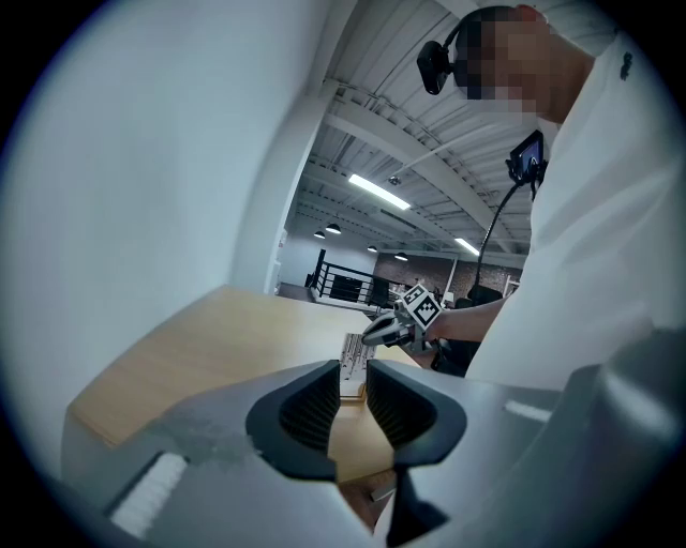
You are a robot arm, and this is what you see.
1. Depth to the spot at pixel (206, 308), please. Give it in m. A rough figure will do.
Looks like 0.55 m.
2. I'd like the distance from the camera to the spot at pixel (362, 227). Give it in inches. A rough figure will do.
Close to 184 in.
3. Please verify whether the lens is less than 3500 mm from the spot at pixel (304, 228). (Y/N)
N.
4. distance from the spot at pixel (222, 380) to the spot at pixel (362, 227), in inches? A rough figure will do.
Straight line: 188 in.
